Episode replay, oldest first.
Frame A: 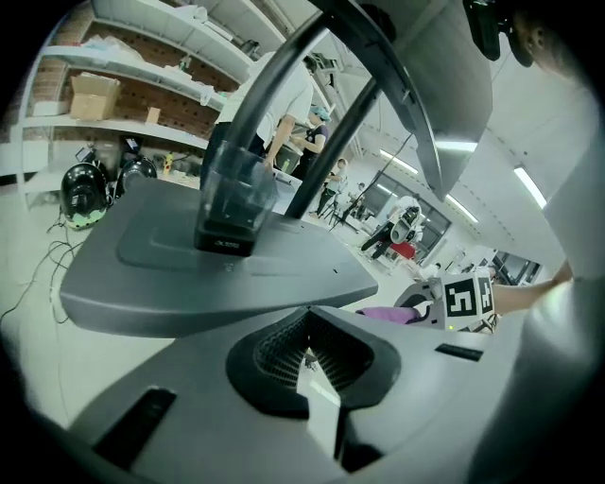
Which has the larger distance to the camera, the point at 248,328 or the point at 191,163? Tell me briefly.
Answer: The point at 191,163 is deeper.
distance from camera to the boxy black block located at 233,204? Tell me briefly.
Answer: 0.120 m or so.
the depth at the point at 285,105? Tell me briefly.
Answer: Estimated at 0.657 m.
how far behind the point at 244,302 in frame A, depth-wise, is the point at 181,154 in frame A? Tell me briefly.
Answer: The gap is 1.129 m.
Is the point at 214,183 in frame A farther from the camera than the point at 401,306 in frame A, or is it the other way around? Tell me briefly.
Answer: The point at 401,306 in frame A is more distant.
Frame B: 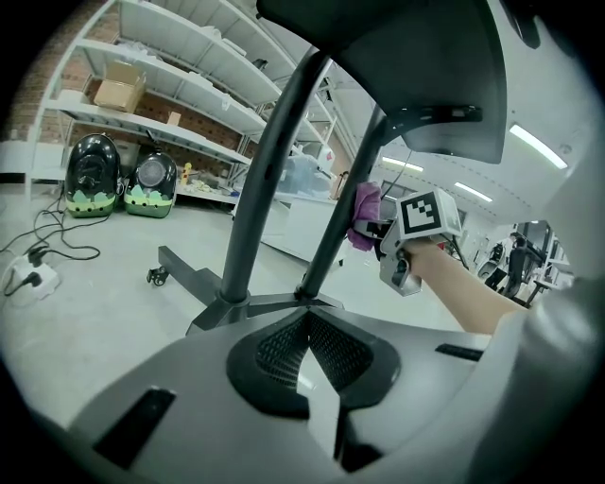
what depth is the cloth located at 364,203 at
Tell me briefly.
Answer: It's about 0.289 m away.
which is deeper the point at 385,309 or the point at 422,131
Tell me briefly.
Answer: Probably the point at 385,309.
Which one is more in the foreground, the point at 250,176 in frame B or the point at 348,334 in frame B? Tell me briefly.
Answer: The point at 348,334 in frame B is in front.
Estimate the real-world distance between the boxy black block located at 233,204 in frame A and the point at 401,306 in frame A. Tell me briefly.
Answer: Roughly 0.346 m.
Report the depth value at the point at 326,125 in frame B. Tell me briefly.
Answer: Around 2.127 m.
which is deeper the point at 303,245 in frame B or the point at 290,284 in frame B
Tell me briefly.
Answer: The point at 303,245 in frame B, I'd say.
